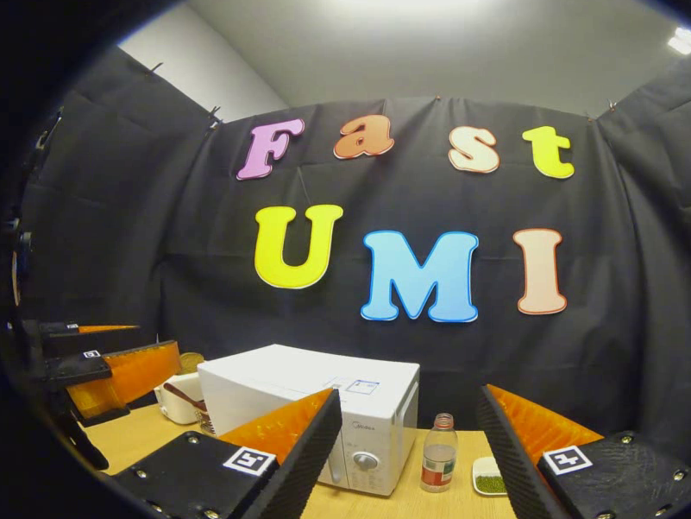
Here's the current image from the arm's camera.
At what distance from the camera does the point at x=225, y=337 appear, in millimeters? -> ~946 millimeters
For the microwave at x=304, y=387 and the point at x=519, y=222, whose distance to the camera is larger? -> The point at x=519, y=222
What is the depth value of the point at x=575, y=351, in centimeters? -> ~56 centimeters
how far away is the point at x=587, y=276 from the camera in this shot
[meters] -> ~0.59 meters
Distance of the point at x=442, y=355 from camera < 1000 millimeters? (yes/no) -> Yes
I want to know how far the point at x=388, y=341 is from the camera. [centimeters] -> ~80 centimeters
